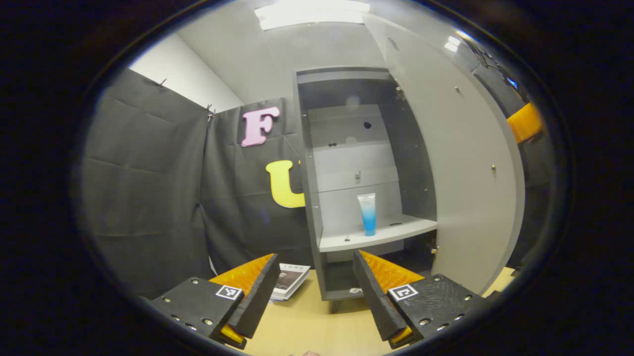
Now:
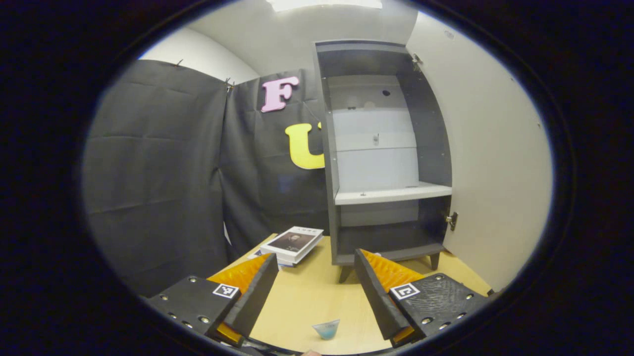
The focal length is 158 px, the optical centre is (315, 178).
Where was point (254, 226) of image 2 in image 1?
[240, 263]
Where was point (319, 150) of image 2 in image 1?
[300, 188]
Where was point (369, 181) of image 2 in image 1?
[352, 219]
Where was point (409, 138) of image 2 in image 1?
[391, 173]
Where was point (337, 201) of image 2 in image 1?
[321, 248]
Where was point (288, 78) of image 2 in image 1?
[268, 108]
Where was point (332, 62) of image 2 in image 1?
[312, 93]
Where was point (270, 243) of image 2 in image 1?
hidden
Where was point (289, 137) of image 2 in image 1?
[269, 174]
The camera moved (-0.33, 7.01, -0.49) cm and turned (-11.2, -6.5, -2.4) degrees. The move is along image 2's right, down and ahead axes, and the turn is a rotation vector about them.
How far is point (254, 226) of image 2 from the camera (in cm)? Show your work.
Match in image 1: (240, 263)
Lens distortion: too large to triangulate
Estimated depth: about 104.2 cm
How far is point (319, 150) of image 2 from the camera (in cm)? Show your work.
Match in image 1: (300, 188)
Lens distortion: small
Without the rotation = (300, 188) rotated by (11.2, 6.5, 2.4) degrees = (318, 157)
Shift in y = 157 - 150 = 7 px, too small to triangulate
Estimated depth: about 95.4 cm
